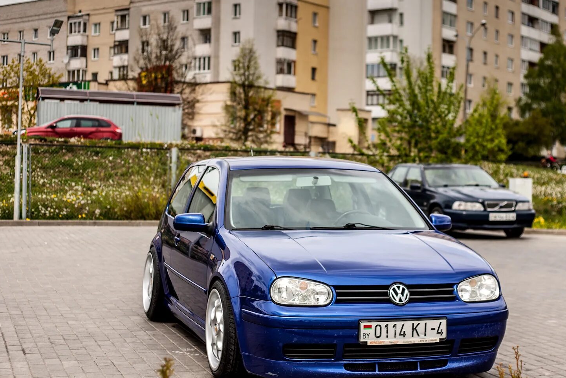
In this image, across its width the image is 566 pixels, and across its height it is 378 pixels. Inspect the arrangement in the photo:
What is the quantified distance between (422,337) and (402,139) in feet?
78.6

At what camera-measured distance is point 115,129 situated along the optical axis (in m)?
39.9

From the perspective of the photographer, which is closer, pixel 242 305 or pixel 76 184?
pixel 242 305

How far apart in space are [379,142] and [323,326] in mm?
24718

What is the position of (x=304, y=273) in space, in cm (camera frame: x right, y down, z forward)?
(13, 51, 548)

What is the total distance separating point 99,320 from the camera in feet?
27.2

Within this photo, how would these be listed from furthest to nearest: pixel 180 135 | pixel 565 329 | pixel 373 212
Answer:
pixel 180 135
pixel 565 329
pixel 373 212

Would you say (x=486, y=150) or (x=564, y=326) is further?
(x=486, y=150)

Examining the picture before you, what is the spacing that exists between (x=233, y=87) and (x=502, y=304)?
6159cm

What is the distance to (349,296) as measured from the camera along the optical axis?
5.44 m

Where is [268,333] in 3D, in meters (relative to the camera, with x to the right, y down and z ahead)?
(-0.08, 0.87, 5.40)

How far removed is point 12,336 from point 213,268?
2177mm

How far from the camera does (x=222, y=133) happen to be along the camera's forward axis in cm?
6888

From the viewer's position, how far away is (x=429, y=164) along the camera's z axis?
72.4ft

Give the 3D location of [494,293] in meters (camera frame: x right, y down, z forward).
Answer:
(1.37, 0.68, 5.81)

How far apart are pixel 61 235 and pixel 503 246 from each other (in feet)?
28.8

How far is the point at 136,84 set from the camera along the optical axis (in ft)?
224

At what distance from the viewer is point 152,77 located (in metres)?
65.6

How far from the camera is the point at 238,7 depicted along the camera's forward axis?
79.6 m

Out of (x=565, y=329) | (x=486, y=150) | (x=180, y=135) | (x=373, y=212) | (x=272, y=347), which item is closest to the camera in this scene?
(x=272, y=347)

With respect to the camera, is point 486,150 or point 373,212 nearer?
point 373,212

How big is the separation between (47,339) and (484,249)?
37.2ft

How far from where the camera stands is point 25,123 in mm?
60265
